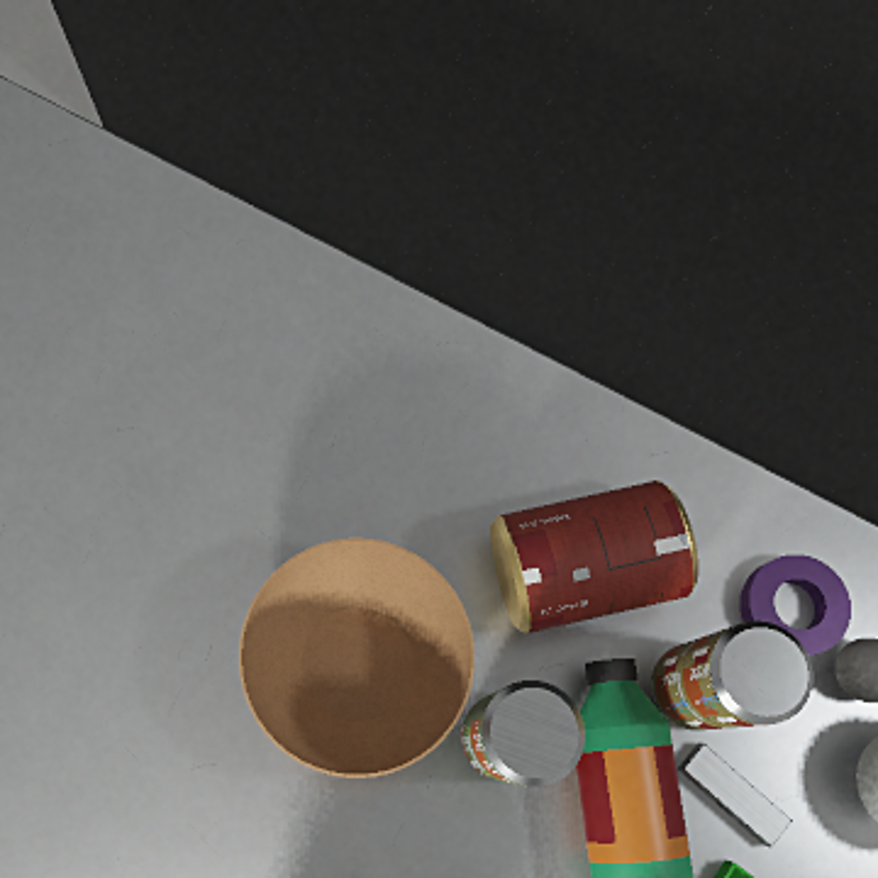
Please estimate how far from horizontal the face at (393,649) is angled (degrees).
0
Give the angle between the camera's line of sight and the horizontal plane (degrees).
74
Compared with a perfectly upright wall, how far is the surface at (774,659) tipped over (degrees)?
90
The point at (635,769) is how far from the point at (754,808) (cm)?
9.4
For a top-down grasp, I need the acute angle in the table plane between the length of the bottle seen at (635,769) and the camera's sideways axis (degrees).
84
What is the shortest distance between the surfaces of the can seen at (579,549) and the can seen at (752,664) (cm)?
2.6
